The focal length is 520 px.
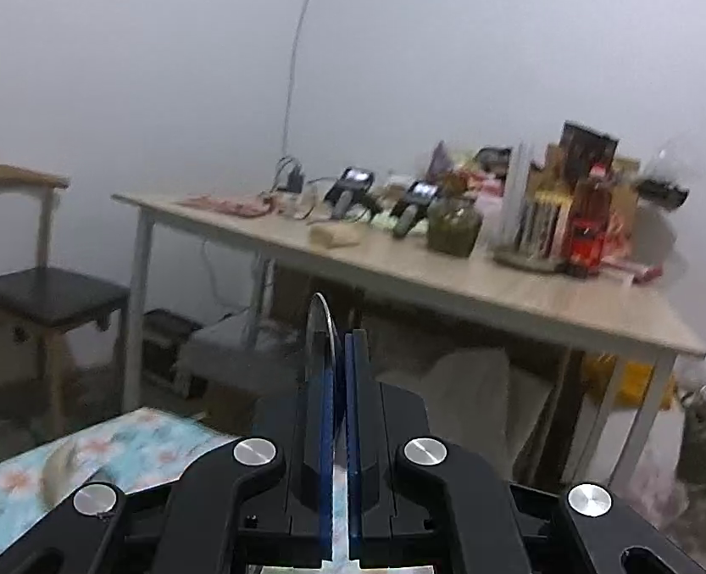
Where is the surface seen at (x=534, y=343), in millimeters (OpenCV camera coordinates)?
(606, 201, 1675)

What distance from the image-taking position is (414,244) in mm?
1211

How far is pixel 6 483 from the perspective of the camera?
1.373 ft

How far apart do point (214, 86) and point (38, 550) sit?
211.9 cm

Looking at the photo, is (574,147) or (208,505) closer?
(208,505)

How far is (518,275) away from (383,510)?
1.022 meters

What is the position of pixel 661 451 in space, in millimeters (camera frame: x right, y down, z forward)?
(908, 516, 1303)

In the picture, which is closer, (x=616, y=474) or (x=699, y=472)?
(x=616, y=474)

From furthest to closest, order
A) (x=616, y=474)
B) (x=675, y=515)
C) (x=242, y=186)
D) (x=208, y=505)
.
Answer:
1. (x=242, y=186)
2. (x=675, y=515)
3. (x=616, y=474)
4. (x=208, y=505)

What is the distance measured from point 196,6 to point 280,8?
0.557 metres

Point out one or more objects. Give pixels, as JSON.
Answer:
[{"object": "thin metal utensil", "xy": [317, 333]}]

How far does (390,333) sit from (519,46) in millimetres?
1314

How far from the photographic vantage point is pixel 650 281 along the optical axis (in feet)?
4.081

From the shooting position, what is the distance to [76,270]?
1.567 metres

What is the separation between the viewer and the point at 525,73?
1.914 metres

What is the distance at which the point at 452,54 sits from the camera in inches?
79.98

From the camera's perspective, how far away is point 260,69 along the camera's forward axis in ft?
7.071

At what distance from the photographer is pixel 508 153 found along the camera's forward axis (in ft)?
6.126
